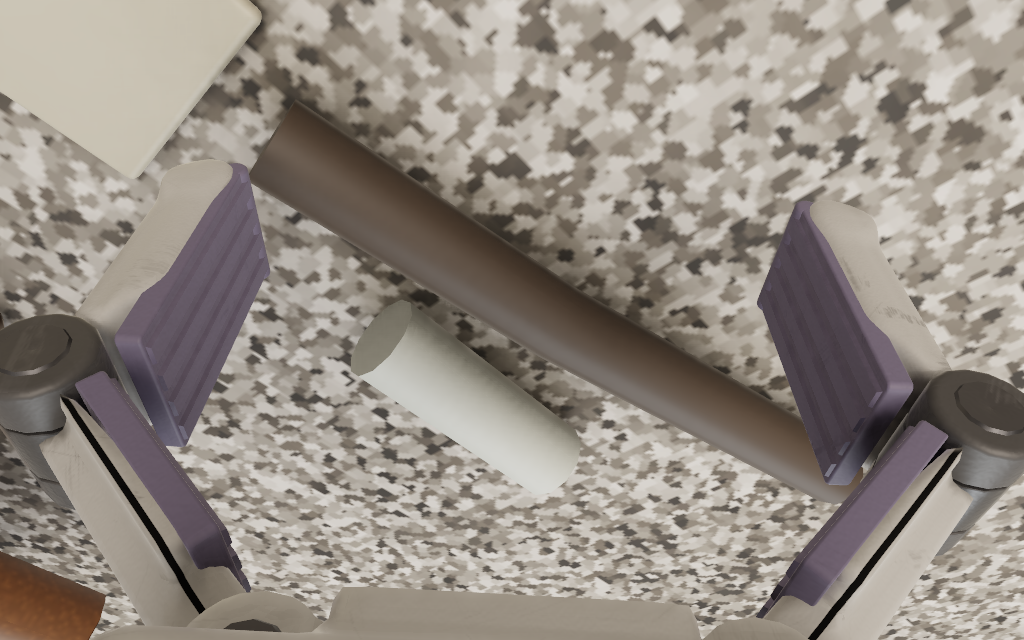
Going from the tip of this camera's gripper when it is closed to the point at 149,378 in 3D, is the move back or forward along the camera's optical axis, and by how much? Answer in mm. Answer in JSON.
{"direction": "back", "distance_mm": 36}

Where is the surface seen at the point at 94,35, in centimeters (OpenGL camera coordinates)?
(-8.3, 5.7, -14.3)

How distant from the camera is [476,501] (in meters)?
0.264

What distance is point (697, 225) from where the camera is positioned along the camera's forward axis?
0.578ft

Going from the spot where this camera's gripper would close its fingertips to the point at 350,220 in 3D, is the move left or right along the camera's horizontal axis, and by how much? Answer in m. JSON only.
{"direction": "left", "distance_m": 0.036}

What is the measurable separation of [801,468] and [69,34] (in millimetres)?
211

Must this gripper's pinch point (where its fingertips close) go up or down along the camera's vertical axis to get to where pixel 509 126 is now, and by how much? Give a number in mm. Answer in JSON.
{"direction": "up", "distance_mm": 27}

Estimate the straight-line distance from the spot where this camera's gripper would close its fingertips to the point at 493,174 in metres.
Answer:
0.038

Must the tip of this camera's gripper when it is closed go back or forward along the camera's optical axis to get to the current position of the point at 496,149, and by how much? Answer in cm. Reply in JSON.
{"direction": "forward", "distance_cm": 2.8}

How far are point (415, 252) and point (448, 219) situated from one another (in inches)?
0.42

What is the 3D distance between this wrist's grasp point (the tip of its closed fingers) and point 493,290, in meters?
0.033

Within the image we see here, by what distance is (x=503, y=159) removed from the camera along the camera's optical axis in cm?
16.5

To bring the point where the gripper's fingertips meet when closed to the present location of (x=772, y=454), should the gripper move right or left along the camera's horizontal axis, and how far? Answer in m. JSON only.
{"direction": "right", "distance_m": 0.073}

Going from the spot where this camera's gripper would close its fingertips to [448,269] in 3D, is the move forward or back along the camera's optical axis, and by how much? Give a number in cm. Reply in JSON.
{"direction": "forward", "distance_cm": 2.6}

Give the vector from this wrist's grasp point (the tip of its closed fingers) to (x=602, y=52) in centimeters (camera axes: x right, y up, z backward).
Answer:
(1.7, 3.9, -1.2)

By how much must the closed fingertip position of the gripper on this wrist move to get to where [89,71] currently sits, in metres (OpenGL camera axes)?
(-0.088, 0.035, -0.013)

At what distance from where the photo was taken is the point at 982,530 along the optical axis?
267 mm

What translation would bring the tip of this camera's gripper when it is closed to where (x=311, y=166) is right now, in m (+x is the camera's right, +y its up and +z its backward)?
(-0.042, 0.015, -0.011)

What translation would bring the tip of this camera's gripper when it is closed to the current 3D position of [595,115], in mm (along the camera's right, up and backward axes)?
(17, 28, -22)
